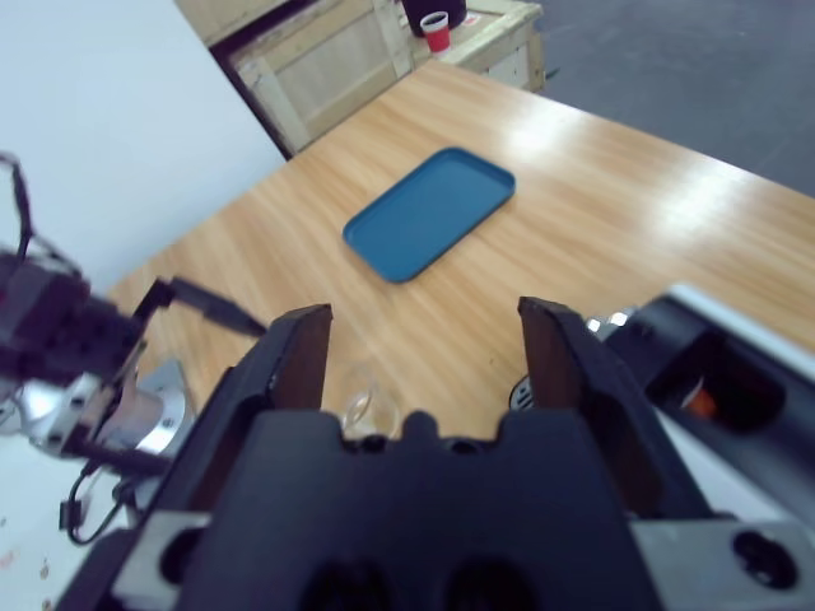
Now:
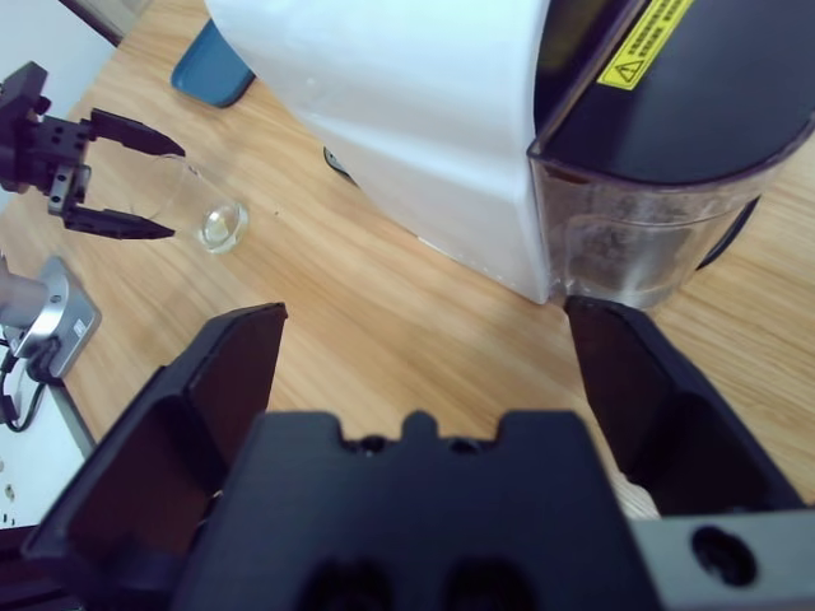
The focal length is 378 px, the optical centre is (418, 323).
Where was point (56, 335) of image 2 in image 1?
[155, 460]
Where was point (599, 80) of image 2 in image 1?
out of view
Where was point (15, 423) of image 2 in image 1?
[77, 533]
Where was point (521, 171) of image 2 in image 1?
out of view
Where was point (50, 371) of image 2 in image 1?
[135, 498]
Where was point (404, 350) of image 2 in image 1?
out of view
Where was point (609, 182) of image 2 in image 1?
out of view
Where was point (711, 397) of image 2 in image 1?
on the gripper
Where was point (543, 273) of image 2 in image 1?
out of view
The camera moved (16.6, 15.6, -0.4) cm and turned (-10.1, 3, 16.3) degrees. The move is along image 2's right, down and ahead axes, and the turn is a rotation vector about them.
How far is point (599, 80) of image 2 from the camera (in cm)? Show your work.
Same point in image 1: out of view, so can't triangulate
Depth by eye: about 12.6 cm
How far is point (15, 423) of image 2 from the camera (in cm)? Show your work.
Same point in image 1: (77, 533)
Lens distortion: too large to triangulate
Depth by eye: about 48.1 cm
